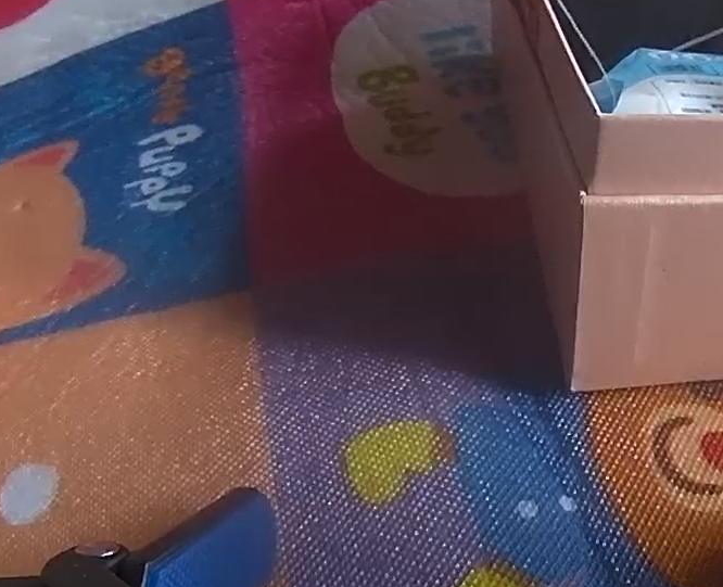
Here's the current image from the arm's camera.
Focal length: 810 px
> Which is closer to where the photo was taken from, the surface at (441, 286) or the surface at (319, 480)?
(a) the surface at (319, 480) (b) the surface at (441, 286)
(a) the surface at (319, 480)
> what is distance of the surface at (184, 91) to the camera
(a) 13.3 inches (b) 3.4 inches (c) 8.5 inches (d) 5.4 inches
(a) 13.3 inches
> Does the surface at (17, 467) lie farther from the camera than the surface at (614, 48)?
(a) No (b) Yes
(a) No
